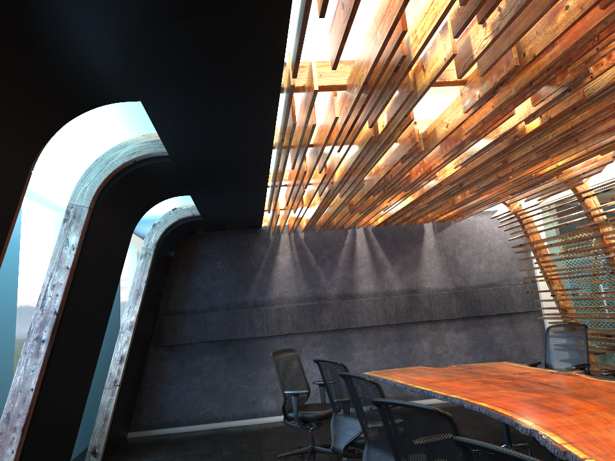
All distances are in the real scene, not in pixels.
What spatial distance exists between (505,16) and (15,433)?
4.40 meters

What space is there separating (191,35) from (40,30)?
2.22 feet

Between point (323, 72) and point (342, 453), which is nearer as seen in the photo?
point (323, 72)

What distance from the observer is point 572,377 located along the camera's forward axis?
574cm

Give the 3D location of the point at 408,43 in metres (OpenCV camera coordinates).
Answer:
(0.54, -1.00, 2.91)

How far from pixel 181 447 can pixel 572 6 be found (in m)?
7.52

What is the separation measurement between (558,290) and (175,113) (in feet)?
20.4

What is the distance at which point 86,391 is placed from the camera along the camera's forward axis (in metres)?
5.97

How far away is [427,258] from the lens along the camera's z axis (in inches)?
394

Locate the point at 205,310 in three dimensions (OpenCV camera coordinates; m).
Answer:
(-1.67, 1.28, 9.54)

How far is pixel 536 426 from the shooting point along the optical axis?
3929 millimetres

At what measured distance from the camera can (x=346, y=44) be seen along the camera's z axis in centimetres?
405

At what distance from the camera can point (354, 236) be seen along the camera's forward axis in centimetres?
994

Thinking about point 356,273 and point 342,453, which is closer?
point 342,453

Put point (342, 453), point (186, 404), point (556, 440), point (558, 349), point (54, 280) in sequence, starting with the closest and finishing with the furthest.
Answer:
point (556, 440)
point (54, 280)
point (342, 453)
point (558, 349)
point (186, 404)

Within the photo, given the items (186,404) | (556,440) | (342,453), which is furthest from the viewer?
(186,404)

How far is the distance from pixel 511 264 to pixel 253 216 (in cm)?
484

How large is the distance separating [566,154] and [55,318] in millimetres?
4873

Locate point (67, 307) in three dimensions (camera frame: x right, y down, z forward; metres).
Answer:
(-1.94, 0.61, 4.71)

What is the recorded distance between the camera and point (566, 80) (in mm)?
3405

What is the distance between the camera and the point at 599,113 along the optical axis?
4.20 meters

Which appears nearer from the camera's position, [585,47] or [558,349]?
[585,47]

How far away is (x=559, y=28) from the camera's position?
8.87 feet
